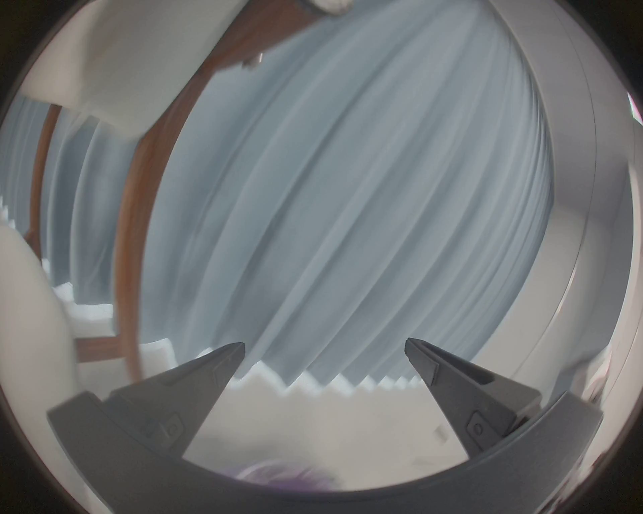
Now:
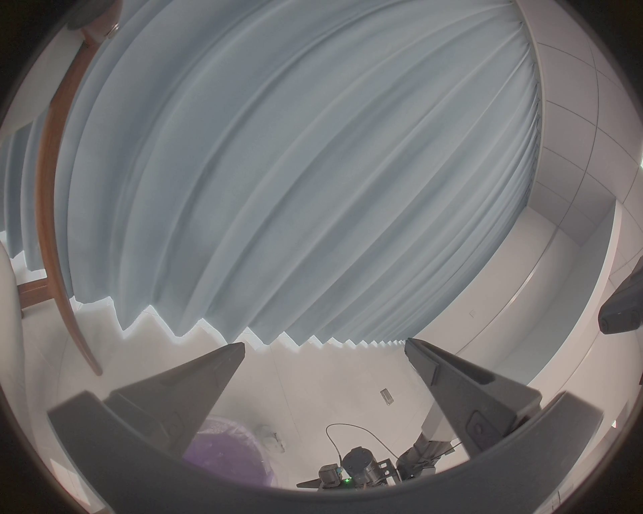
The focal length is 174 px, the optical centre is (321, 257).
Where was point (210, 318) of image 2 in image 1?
[268, 360]
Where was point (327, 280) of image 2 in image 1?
[385, 318]
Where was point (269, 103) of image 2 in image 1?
[329, 162]
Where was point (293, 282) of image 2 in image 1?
[351, 322]
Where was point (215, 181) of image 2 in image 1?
[285, 233]
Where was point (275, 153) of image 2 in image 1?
[342, 206]
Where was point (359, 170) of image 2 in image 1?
[408, 213]
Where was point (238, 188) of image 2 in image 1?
[309, 238]
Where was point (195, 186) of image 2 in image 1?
[264, 238]
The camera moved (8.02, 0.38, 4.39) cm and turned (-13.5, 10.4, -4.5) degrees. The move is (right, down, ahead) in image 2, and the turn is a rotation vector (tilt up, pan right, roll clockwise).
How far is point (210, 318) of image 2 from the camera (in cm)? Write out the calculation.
Match in image 1: (268, 360)
Lens distortion: too large to triangulate
Depth: about 58.1 cm
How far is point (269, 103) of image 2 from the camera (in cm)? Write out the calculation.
Match in image 1: (329, 162)
Lens distortion: too large to triangulate
Depth: about 26.6 cm
